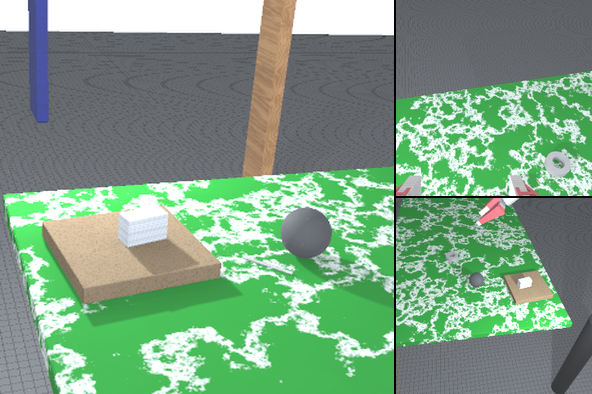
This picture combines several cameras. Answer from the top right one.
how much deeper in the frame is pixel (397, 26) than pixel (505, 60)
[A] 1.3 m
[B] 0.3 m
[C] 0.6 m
B

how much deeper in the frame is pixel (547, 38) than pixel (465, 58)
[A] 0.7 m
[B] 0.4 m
B

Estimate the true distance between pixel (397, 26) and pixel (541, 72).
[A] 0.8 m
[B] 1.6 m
B

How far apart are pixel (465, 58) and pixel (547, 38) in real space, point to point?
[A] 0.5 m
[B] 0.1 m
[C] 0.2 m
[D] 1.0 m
D

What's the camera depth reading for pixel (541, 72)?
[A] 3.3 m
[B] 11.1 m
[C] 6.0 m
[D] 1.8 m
D

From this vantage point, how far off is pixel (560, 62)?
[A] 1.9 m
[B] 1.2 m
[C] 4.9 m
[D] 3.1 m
A

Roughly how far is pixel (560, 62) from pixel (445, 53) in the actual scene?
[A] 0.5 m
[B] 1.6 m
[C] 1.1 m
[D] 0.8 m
C

